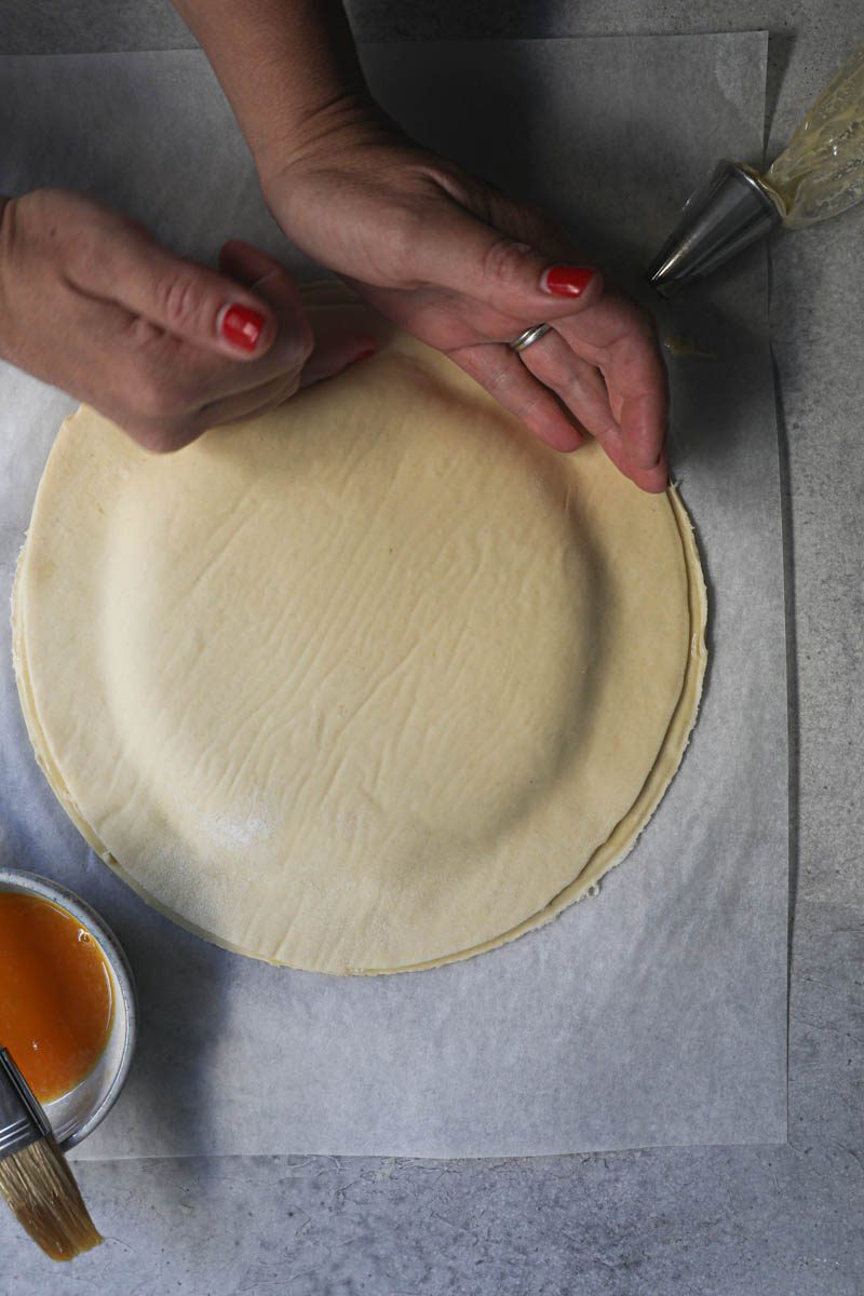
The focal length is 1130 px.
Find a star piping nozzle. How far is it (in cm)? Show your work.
Pixel: (715, 227)
Edge pixels: (655, 286), (760, 181)
Size in the image = √((760 − 655)² + (286 − 181)²) = 148 px
True size ≈ 5.3 cm
Depth = focal length × true size ÷ size in the image = 1130 × 5.3 ÷ 148 = 40.5 cm
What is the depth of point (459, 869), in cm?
39.2
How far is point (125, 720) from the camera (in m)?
0.39
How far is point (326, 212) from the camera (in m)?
0.35
